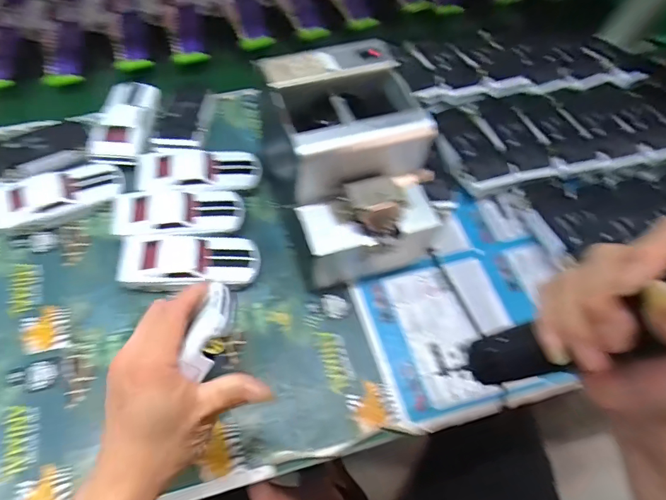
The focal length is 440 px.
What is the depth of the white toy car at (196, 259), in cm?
44.3
